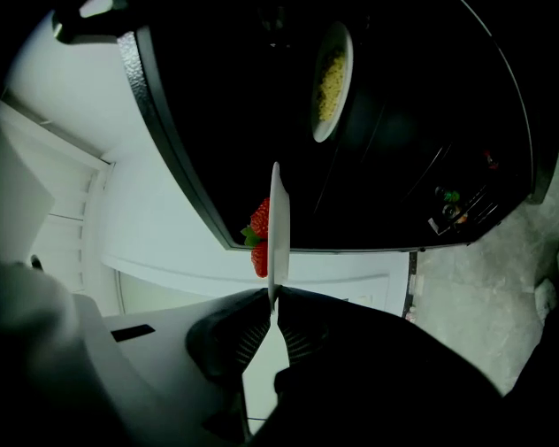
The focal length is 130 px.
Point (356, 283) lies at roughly 649 millimeters from the camera.
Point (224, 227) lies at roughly 202 millimeters from the camera.
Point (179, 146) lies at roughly 92 millimeters from the camera.
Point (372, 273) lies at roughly 653 millimeters from the camera.
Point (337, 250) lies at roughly 256 millimeters from the camera.
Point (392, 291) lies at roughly 644 millimeters from the camera.
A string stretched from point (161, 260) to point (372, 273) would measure 1274 millimeters.
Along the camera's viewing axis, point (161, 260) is 663 millimeters out.
